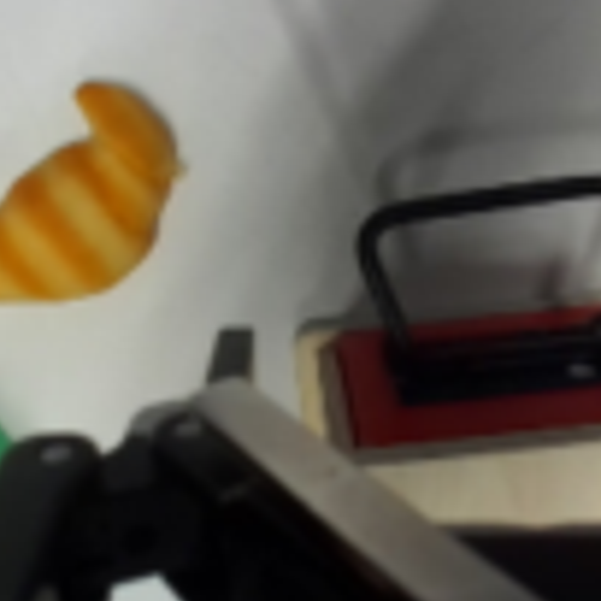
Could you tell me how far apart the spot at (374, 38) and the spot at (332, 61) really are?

Approx. 1.8cm.

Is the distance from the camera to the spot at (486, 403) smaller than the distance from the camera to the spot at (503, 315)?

Yes.

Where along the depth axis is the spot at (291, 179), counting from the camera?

Approx. 29.2cm.

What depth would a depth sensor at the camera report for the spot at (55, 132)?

Approx. 28.3cm.

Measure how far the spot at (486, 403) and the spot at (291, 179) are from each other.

Approx. 11.7cm.

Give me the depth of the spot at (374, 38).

Approx. 27.3cm.

